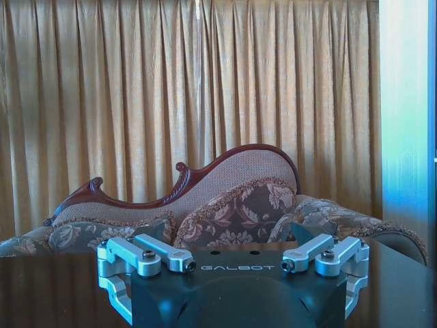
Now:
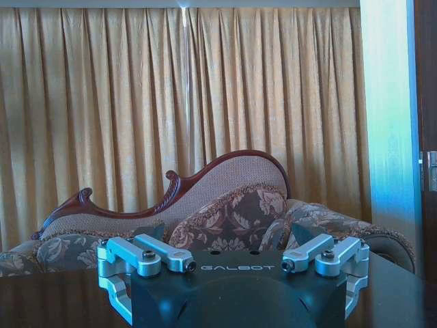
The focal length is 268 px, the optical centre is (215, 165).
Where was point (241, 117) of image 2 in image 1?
[252, 112]
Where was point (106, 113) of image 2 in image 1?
[118, 104]
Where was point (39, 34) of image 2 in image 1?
[55, 24]
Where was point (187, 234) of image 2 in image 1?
[196, 226]
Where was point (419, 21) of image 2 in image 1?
out of view
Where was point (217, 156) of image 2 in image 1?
[227, 149]
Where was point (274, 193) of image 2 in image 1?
[284, 187]
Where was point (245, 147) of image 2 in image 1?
[255, 142]
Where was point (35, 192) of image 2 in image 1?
[47, 180]
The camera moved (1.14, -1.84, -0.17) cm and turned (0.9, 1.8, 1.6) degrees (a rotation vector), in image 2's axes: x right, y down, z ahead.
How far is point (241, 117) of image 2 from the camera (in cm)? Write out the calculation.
In image 1: (252, 112)
Lens distortion: small
With the camera's turn undone = (252, 112) rotated by (-0.9, -1.8, -1.6) degrees = (242, 116)
Parallax in x = 242 - 241 = 1 px, too small to triangulate
Depth ≈ 241.9 cm
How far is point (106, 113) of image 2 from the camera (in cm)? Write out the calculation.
In image 1: (118, 104)
Lens distortion: small
With the camera's turn undone = (118, 104) rotated by (-0.9, -1.8, -1.6) degrees = (107, 111)
Parallax in y = 111 - 113 = -2 px, too small to triangulate
Depth ≈ 225.2 cm
